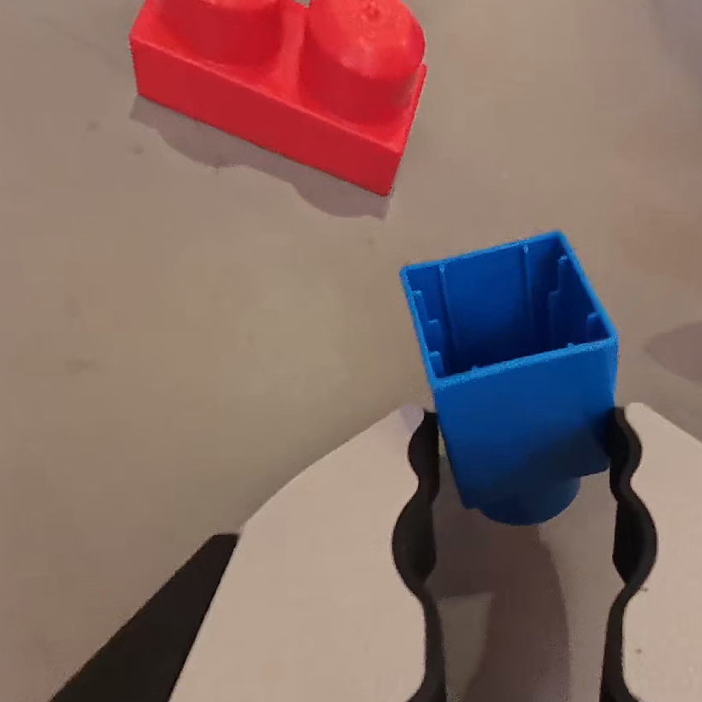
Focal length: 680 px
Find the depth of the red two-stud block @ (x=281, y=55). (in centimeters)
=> around 18.7 cm
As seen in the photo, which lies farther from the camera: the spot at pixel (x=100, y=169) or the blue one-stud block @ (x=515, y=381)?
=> the spot at pixel (x=100, y=169)
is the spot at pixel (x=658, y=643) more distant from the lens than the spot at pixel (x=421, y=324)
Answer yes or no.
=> no
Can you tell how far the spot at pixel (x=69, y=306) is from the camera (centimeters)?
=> around 17.5 cm
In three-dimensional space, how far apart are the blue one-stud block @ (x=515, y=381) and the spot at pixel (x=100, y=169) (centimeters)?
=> around 12.2 cm
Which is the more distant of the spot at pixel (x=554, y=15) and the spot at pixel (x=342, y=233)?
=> the spot at pixel (x=554, y=15)
